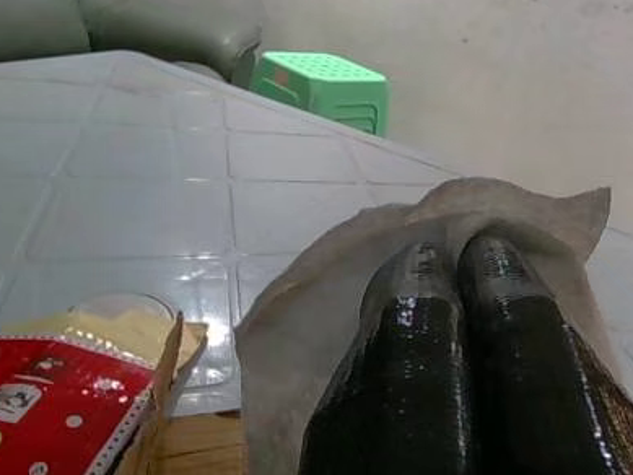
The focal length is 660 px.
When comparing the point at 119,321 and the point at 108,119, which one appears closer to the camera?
the point at 119,321

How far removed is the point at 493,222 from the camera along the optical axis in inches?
4.12

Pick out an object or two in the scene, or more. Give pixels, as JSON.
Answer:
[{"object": "crumpled grey-white tissue", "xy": [327, 309]}]

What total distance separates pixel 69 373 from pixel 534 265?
0.662 feet

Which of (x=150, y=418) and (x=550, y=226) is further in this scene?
(x=150, y=418)

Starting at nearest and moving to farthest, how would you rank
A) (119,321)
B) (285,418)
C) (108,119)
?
(285,418) < (119,321) < (108,119)

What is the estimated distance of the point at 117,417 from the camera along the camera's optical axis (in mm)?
242

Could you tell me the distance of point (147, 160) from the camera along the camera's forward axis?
1.661 feet

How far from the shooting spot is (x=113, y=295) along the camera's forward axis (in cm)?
34.0

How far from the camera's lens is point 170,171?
0.494 m

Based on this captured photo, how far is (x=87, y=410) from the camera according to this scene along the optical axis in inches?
9.50

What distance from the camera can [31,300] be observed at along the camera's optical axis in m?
0.326

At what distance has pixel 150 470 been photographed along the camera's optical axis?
0.693ft

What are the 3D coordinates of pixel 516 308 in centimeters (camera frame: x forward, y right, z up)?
(7.1, 2.2, -0.8)

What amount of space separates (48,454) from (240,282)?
6.24 inches

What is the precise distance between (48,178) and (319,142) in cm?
24.3

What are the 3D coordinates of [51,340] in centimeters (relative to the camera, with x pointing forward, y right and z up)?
(27.7, -10.4, -4.1)
